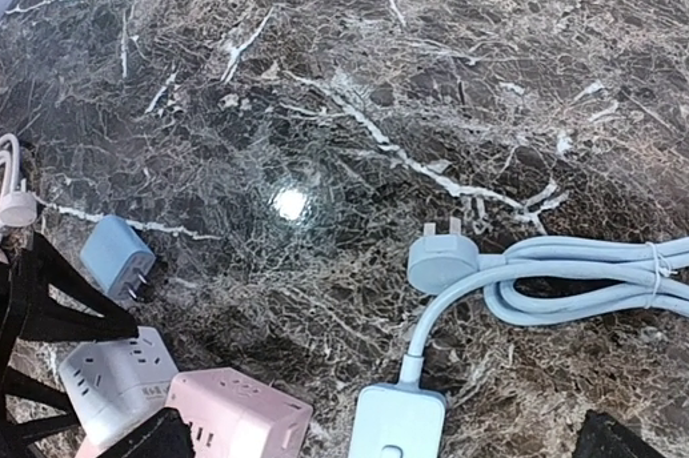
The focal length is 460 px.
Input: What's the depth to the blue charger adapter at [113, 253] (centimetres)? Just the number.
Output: 26
